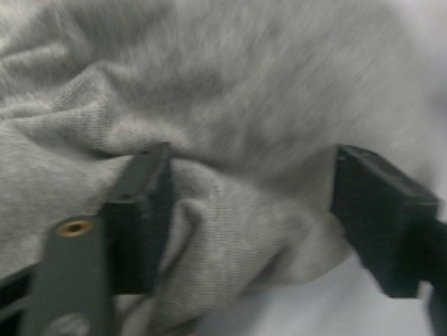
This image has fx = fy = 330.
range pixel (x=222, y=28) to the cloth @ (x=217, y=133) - 4 cm
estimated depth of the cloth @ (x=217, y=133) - 13 cm
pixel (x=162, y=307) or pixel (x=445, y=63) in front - Pixel (x=162, y=307)
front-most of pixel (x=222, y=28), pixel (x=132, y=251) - Pixel (x=132, y=251)
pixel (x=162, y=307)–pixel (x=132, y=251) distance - 4 cm
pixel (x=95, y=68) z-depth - 13 cm
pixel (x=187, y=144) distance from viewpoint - 13 cm
